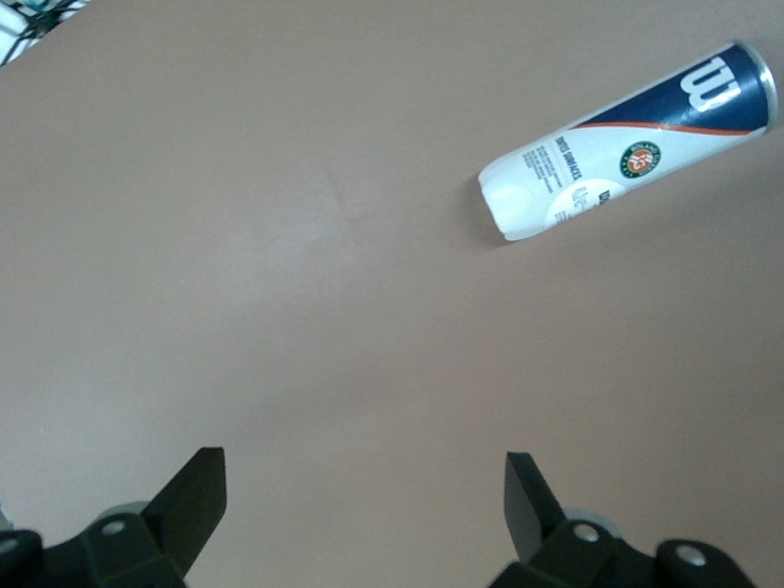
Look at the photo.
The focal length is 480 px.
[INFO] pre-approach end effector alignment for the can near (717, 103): 9.5 inches to the right / 7.4 inches up
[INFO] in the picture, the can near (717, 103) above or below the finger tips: above
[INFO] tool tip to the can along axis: 7.6 inches
